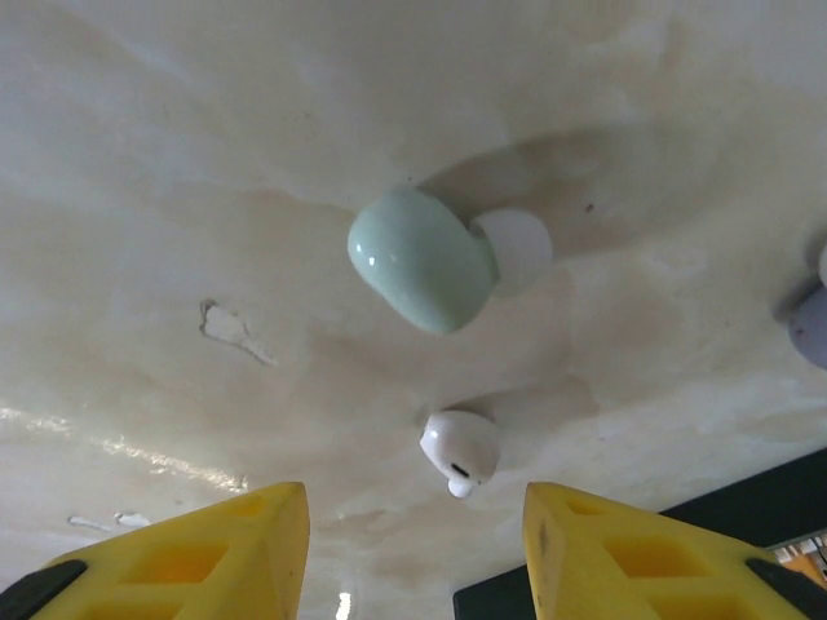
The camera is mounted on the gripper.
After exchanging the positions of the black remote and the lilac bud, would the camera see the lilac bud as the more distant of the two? yes
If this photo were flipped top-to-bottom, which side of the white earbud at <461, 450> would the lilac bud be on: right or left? right
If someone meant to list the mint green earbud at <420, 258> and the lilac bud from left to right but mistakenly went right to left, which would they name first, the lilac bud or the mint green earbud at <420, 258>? the lilac bud
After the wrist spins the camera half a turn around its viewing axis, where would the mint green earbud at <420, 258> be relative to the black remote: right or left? right
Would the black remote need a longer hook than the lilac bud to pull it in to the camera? yes
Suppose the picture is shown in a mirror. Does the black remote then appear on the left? yes
